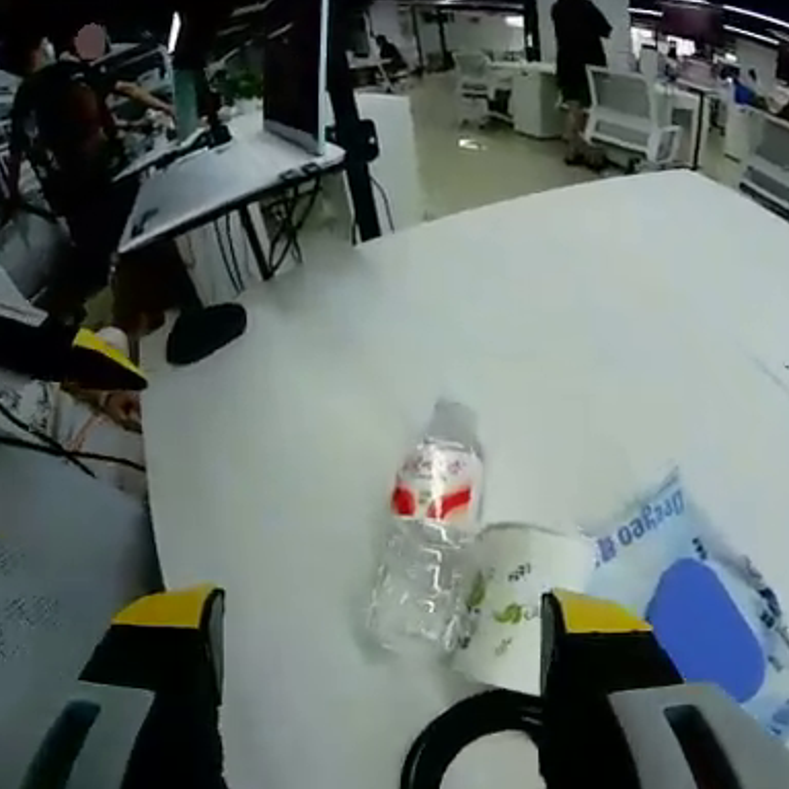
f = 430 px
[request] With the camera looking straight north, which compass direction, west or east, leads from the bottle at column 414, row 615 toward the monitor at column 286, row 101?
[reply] west
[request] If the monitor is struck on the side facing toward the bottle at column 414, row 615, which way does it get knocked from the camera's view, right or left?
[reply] left
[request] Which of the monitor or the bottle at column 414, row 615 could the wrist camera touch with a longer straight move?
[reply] the monitor
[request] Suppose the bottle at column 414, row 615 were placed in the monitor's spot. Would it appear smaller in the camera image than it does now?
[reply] yes
